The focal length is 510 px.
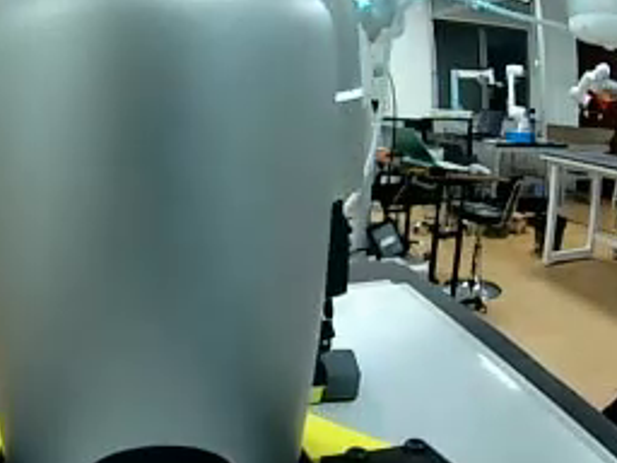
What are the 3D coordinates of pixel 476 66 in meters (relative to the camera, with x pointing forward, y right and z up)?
(5.768, 2.133, 1.929)

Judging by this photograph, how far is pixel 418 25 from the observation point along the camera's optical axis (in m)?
5.50

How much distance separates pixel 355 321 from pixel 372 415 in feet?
0.69

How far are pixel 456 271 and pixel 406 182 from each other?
1.840ft

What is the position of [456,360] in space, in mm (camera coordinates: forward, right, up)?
(552, 175, -142)

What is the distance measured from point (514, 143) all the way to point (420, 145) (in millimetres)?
1896

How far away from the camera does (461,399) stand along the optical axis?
18.67 inches

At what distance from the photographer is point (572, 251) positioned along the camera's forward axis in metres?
3.44

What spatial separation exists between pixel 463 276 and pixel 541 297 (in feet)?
1.71

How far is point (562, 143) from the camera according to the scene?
4.64m

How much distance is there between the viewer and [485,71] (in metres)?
5.49

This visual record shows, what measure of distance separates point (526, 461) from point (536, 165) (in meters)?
4.79

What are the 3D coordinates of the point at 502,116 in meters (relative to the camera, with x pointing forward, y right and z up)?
(4.520, 1.891, 1.036)

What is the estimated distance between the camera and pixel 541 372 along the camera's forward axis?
52.4cm

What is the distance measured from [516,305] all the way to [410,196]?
0.87m

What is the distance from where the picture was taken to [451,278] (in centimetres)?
266.3

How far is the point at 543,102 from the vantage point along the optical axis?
13.955ft

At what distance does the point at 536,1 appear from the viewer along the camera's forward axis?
4070mm
